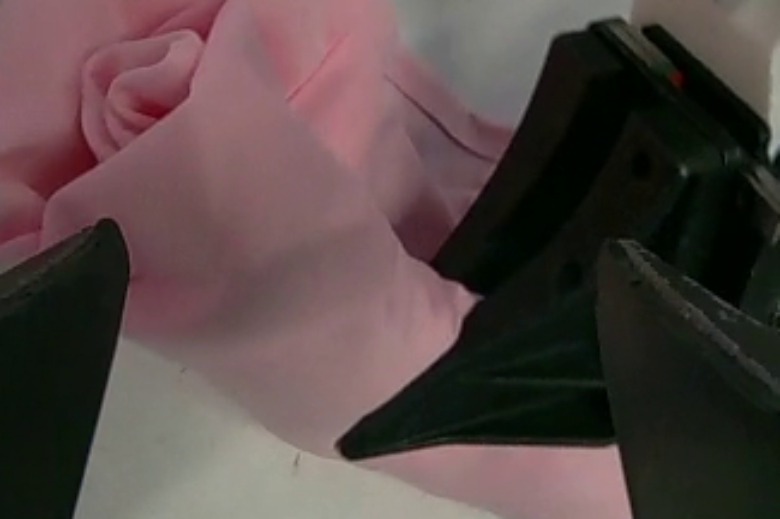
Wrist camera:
How much lateral travel brings the tool tip in line with the pink cloth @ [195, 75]? Give it in cm. Answer in JSON. Use signs: + is right.

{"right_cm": -3.7}

